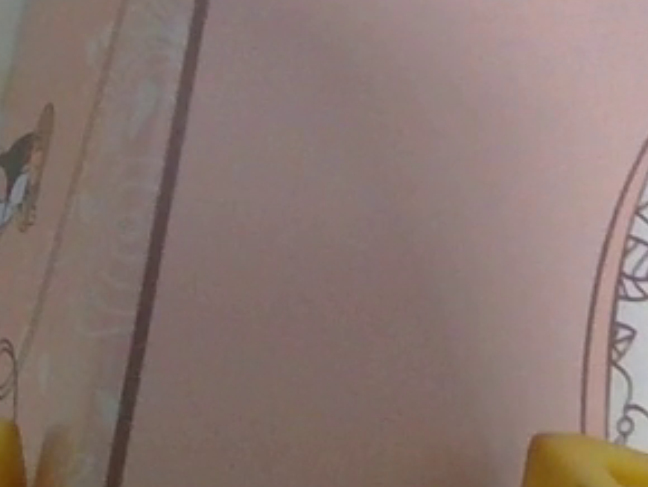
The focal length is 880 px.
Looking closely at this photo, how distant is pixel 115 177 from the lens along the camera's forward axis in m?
0.081

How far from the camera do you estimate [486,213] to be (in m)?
0.103

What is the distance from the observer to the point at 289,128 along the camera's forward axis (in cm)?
8.8

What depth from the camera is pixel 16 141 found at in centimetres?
13.9

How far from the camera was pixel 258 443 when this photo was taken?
0.085 meters

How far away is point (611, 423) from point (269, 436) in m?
0.049

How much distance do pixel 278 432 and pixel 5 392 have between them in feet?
0.145

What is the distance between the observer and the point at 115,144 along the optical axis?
0.083m

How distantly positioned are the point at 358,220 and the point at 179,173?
0.068 ft

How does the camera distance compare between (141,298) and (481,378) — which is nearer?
(141,298)

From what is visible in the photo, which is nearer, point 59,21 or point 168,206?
point 168,206

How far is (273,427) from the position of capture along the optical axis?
0.086m

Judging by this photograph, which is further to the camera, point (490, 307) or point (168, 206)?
point (490, 307)

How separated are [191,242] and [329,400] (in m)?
0.022

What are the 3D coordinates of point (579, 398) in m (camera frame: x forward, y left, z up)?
(0.110, -0.031, -0.018)

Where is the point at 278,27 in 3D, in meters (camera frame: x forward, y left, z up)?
(0.088, 0.005, 0.022)

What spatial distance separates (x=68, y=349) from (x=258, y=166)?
0.025 m

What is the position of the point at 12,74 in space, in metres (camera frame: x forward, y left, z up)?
(0.155, 0.057, 0.031)

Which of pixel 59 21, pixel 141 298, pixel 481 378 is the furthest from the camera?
pixel 59 21

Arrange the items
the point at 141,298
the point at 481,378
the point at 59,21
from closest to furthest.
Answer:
the point at 141,298, the point at 481,378, the point at 59,21

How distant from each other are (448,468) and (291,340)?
24mm

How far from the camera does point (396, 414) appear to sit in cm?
9.5

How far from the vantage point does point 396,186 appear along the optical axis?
96 mm
